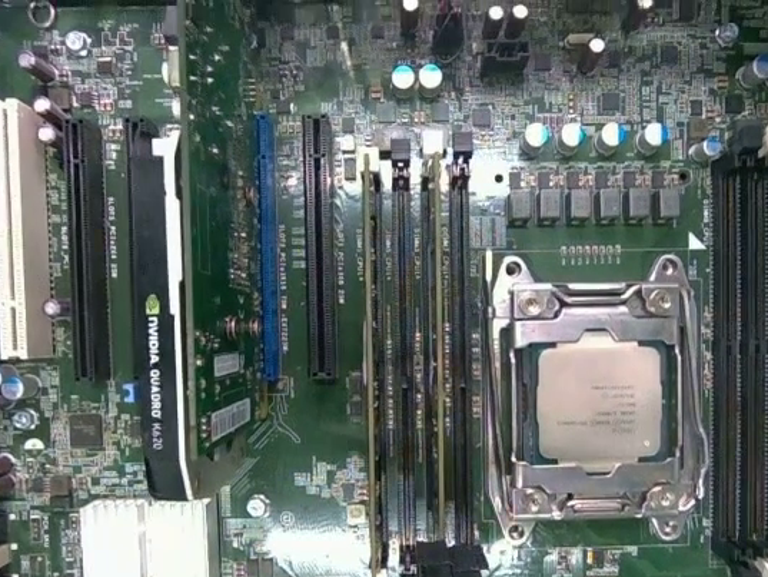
Prompt: Seen through the back of a slide of this image, which side holds the processor, right or left?
Response: Left

Prompt: Imagine wiping the image blank with a sideways stroke beginning at the right border. Does the processor vanish ahead of the centre point?
Response: Yes

